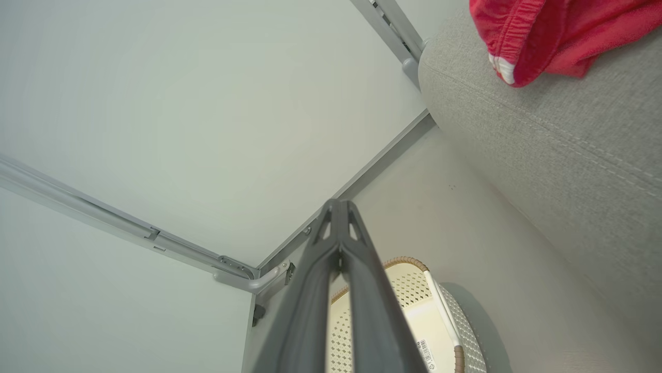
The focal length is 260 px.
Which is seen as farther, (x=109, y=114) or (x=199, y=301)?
(x=199, y=301)

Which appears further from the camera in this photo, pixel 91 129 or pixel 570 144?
pixel 91 129

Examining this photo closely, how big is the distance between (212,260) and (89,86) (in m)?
0.642

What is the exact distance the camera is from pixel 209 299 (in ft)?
2.679

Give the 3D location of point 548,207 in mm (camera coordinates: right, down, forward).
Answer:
(200, 21, 229)

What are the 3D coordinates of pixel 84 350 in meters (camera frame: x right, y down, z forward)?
(-0.552, 0.371, 0.531)

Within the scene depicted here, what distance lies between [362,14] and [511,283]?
65.6 cm

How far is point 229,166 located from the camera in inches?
31.09

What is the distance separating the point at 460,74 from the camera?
0.319 meters

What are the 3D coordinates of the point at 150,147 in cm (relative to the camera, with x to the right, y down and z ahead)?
(-52.4, -10.8, 72.6)

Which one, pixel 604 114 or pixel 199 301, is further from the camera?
pixel 199 301

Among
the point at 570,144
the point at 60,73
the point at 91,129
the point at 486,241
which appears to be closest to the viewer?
the point at 570,144

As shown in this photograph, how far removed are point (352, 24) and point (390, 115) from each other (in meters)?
0.269

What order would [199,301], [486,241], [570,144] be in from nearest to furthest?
[570,144], [486,241], [199,301]

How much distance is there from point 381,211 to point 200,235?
25.99 inches

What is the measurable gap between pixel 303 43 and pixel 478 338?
2.367ft

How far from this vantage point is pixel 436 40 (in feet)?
1.280

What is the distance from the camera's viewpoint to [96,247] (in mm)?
682

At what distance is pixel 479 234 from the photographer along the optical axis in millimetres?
516

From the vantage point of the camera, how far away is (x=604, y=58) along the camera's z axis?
0.169 meters

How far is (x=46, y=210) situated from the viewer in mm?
647

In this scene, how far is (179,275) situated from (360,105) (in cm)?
77.2

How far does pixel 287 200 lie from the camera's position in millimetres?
888
